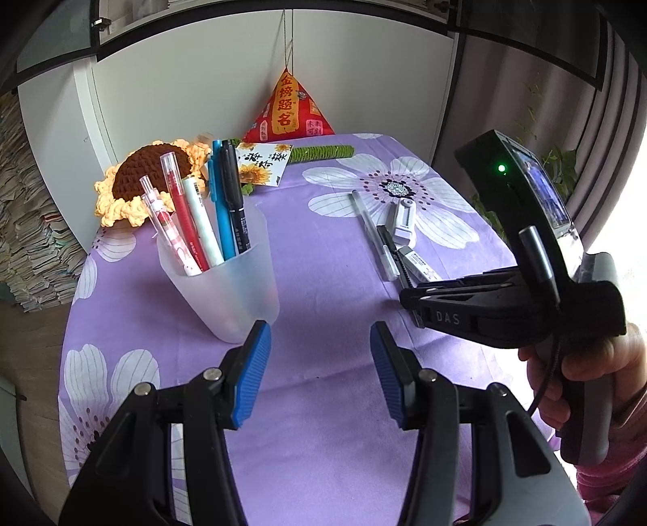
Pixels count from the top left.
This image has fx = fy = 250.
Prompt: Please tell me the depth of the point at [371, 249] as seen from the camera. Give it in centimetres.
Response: 26 centimetres

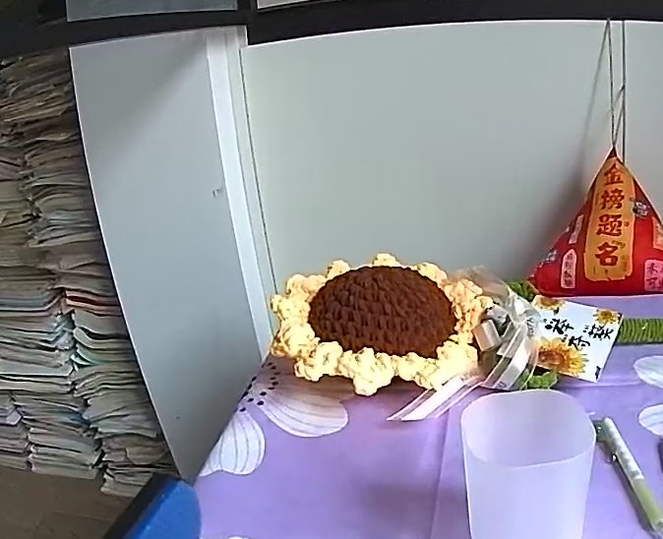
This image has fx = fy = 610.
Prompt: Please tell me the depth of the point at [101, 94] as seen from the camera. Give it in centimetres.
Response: 82 centimetres

